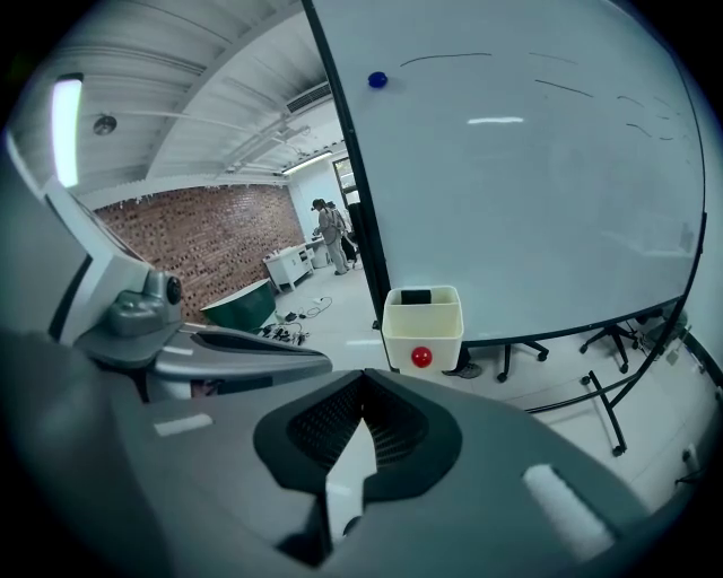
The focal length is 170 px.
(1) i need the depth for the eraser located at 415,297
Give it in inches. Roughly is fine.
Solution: It's about 11 inches away.
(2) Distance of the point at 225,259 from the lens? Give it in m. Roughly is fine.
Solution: Its depth is about 3.24 metres.
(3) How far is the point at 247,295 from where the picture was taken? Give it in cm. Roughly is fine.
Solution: 268 centimetres from the camera.
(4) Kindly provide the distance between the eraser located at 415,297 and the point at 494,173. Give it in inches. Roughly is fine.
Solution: It comes to 9 inches.
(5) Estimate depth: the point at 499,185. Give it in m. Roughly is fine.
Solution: Close to 0.18 metres.
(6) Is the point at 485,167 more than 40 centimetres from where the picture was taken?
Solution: No.
